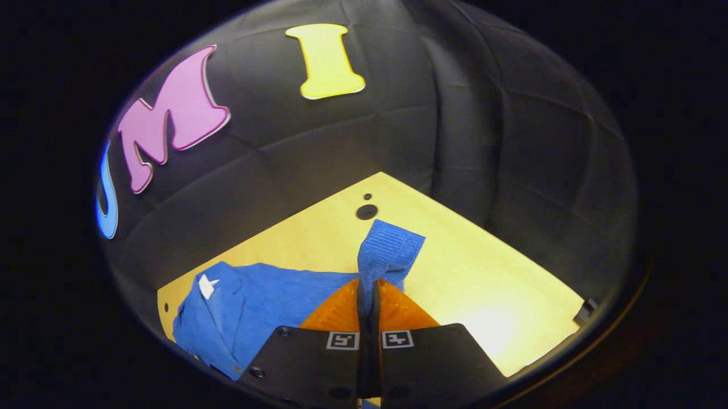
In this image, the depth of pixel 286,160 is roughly 38.6cm.
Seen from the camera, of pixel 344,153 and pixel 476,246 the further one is pixel 344,153.
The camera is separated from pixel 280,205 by 45.1cm.
